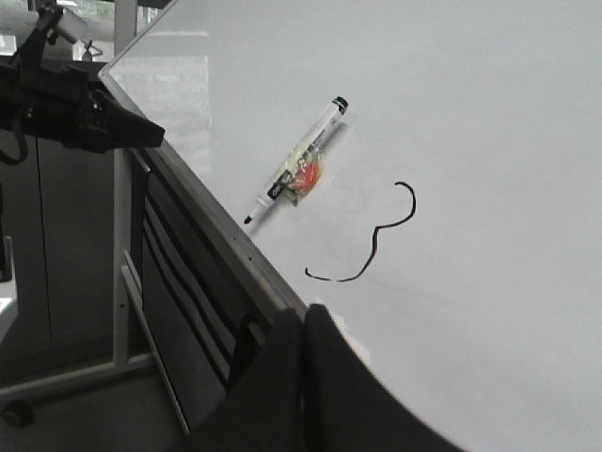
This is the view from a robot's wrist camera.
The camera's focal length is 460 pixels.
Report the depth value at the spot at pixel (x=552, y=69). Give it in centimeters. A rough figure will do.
Around 34 cm.
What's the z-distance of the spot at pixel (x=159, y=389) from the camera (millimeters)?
Roughly 1304 mm from the viewpoint.
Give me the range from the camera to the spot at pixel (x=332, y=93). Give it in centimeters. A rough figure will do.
I'd say 46 cm.
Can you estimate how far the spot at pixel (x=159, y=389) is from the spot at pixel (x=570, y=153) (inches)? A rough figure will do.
Around 50 in.
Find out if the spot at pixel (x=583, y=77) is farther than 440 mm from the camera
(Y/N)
N.
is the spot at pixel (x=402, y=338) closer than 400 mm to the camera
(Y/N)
Y.
